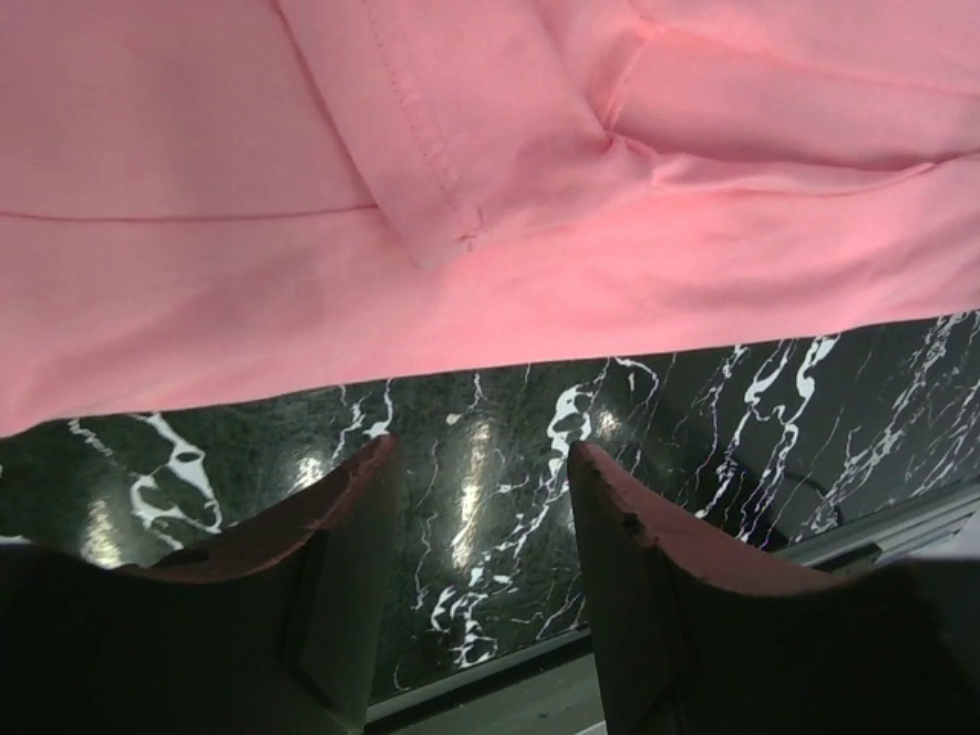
- How far should the hand move laterally to line up with the pink cloth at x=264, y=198?
1) right 0.058 meters 2) left 0.058 meters
- 2
